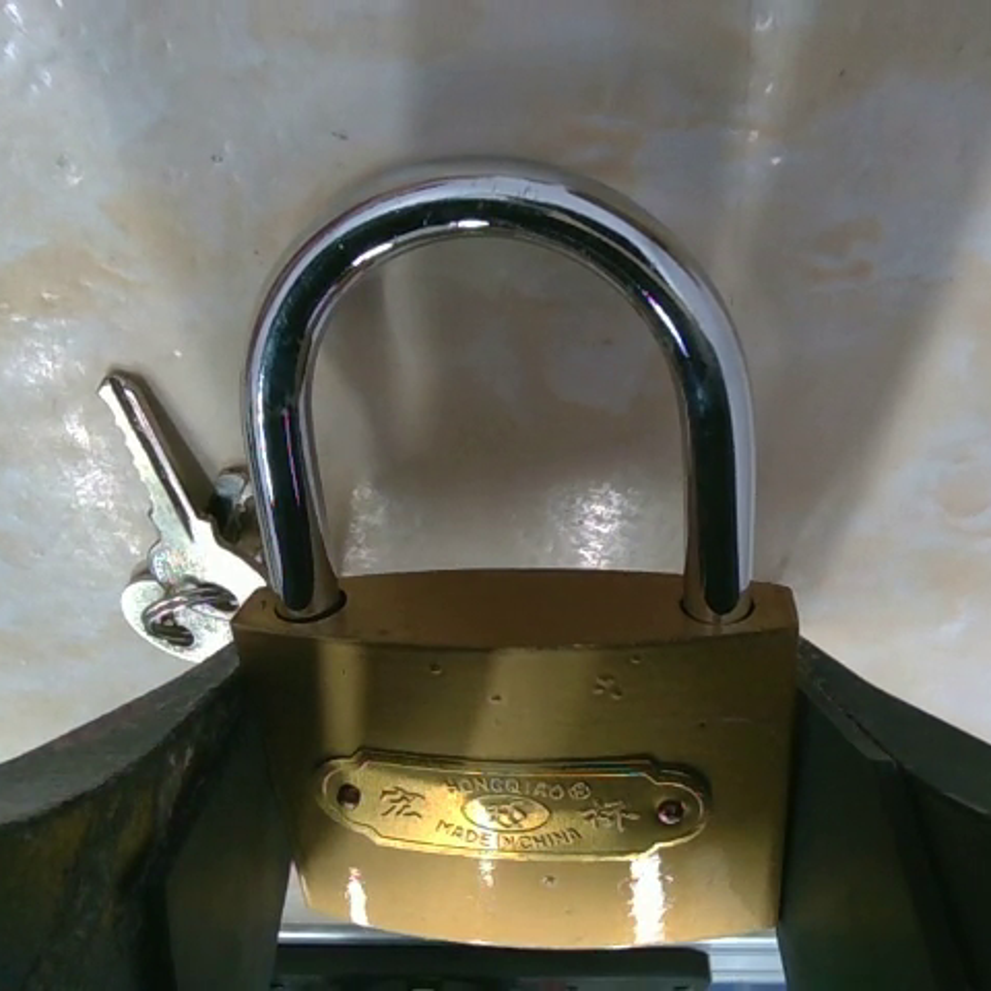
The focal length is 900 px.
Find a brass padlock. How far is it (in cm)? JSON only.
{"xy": [529, 721], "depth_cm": 10.2}
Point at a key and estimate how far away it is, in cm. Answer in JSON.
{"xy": [195, 583], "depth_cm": 14.2}
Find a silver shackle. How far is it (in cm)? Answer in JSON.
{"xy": [517, 201], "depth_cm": 8.8}
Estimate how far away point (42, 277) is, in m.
0.098
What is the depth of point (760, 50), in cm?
8.1
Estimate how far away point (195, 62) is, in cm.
8.1
